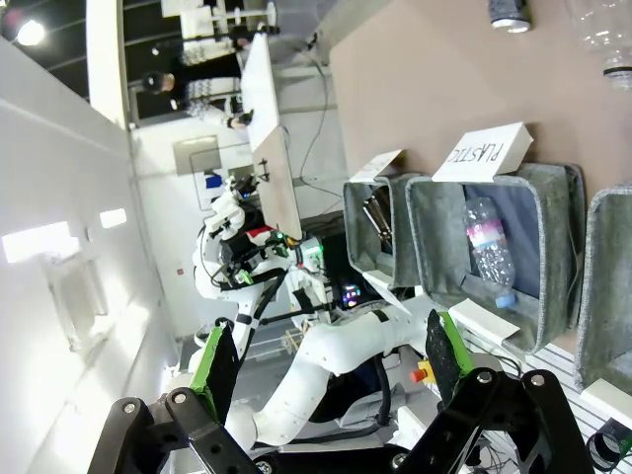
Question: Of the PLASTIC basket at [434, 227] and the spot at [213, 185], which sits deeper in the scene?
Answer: spot at [213, 185]

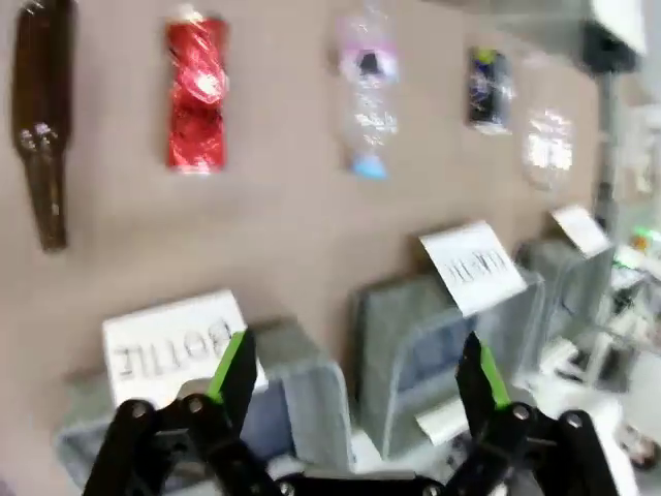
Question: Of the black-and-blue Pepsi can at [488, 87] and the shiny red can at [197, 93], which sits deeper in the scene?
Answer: black-and-blue Pepsi can

